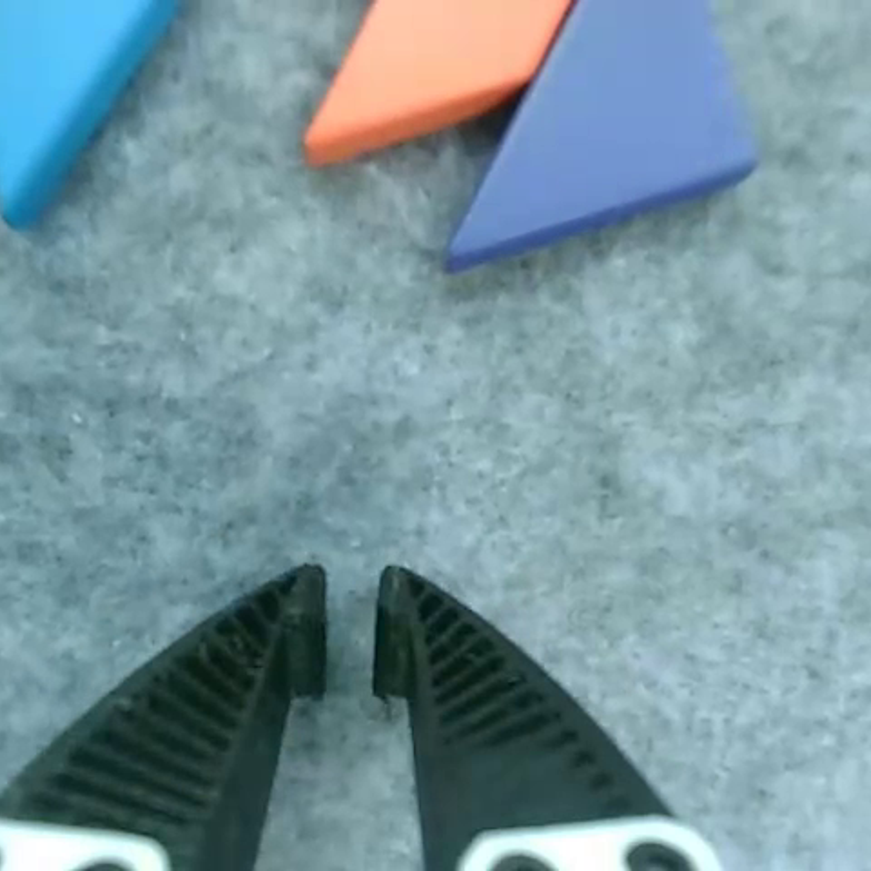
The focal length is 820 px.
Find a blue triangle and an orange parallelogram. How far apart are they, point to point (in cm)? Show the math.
Blue triangle: at (628, 126), depth: about 11.4 cm
Orange parallelogram: at (430, 64), depth: about 11.6 cm
Offset across the image: about 2.9 cm
Depth offset = 11.6 - 11.4 = 0.2 cm
Straight-line distance = sqrt(offset across the image^2 + depth offset^2) = sqrt(2.9^2 + 0.2^2) = 2.9 cm
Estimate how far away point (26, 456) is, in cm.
12.4
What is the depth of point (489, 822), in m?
0.078
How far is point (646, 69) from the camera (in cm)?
11.4
